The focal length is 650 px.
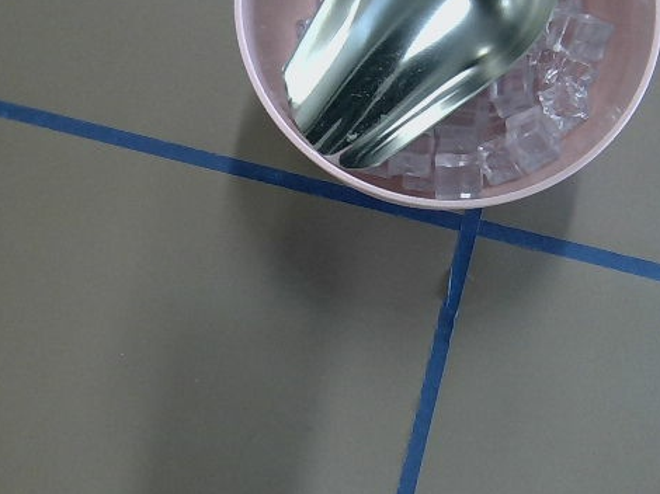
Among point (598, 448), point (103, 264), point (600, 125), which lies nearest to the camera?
point (600, 125)

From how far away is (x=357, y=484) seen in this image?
36.8 cm

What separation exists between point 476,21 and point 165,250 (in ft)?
0.711

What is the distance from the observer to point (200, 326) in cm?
38.5

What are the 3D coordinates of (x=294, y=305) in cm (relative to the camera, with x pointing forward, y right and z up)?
(38.5, -2.1, -3.5)

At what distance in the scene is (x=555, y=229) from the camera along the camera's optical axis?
1.264 ft

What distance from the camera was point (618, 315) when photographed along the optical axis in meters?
0.376

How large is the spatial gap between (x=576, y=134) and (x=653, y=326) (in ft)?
0.422

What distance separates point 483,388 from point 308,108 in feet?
0.614

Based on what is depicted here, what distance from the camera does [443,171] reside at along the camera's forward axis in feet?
1.125

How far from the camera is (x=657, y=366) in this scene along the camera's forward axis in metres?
0.371

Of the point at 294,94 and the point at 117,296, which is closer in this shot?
the point at 294,94

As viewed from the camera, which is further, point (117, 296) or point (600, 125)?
point (117, 296)

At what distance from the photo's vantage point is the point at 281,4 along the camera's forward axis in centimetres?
35.4

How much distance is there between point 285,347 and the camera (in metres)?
0.381

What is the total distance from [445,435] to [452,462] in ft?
0.051

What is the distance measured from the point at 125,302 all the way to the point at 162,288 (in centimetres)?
2.3

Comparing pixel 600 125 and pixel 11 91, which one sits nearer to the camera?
pixel 600 125

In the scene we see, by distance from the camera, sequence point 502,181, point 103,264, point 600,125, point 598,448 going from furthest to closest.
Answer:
point 103,264
point 598,448
point 502,181
point 600,125

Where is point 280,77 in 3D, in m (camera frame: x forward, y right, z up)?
(0.336, -0.025, 0.086)

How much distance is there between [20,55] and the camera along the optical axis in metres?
0.414

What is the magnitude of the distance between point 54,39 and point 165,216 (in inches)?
5.24

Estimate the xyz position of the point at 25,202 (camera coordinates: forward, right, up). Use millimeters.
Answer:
(400, -183, 26)
